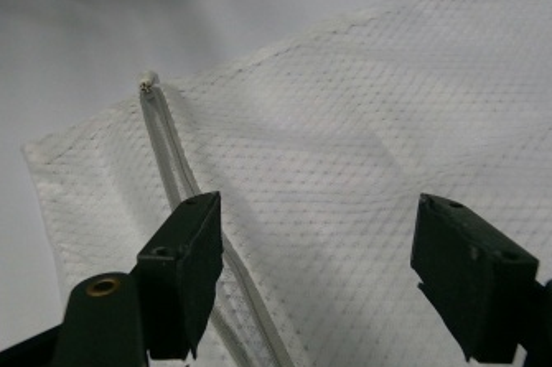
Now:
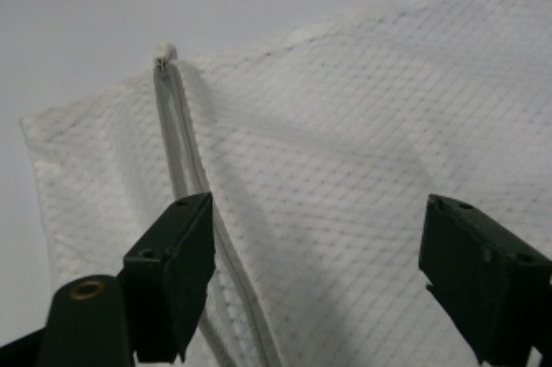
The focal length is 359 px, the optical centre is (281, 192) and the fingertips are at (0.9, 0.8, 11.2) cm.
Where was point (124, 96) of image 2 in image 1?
[114, 117]
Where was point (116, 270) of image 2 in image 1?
[126, 268]
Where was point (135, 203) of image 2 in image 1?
[132, 208]
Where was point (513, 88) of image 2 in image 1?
[455, 75]
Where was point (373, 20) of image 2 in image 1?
[328, 32]
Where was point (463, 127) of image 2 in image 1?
[416, 112]
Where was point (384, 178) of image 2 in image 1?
[352, 162]
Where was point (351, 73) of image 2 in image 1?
[314, 78]
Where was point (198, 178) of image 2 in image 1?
[187, 178]
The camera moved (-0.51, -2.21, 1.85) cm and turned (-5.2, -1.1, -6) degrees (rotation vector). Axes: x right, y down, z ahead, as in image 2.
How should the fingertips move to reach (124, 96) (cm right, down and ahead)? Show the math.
Same point in image 1: (114, 117)
Lens distortion: small
Corrected for the turn = (114, 117) rotated by (5.2, 1.1, 6) degrees = (129, 66)
Parallax in y = 66 − 96 = -30 px
Pixels from centre = 66 − 192 = -126 px
Depth = (focal length × move down − pixels from centre × move ahead) / parallax = (359 × (-2.21) − (-126) × 1.85) / (-30) = (-793.39 − (-233.1)) / (-30) = -560.29 / (-30) = 18.7 cm
Right of the camera = (x − centre x) × depth / focal length = (124 − 281) × 18.7 / 359 = -8.2 cm
Down from the camera = (y − centre y) × depth / focal length = (96 − 192) × 18.7 / 359 = -5.0 cm
Offset = (right, down, depth) − fingertips = (-8.2, -5.0, 18.7) − (0.9, 0.8, 11.2) = (-9.1, -5.8, 7.5) cm
Between the fingers? no
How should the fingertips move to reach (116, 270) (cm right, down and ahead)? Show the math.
Same point in image 1: (126, 268)
Lens distortion: small
Corrected for the turn = (126, 268) rotated by (5.2, 1.1, 6) degrees = (131, 218)
Parallax in y = 218 − 270 = -52 px
Pixels from centre = 218 − 192 = 26 px
Depth = (focal length × move down − pixels from centre × move ahead) / parallax = (359 × (-2.21) − 26 × 1.85) / (-52) = (-793.39 − 48.1) / (-52) = -841.49 / (-52) = 16.2 cm
Right of the camera = (x − centre x) × depth / focal length = (116 − 281) × 16.2 / 359 = -7.4 cm
Down from the camera = (y − centre y) × depth / focal length = (270 − 192) × 16.2 / 359 = 3.5 cm
Offset = (right, down, depth) − fingertips = (-7.4, 3.5, 16.2) − (0.9, 0.8, 11.2) = (-8.3, 2.7, 5.0) cm
Between the fingers? no
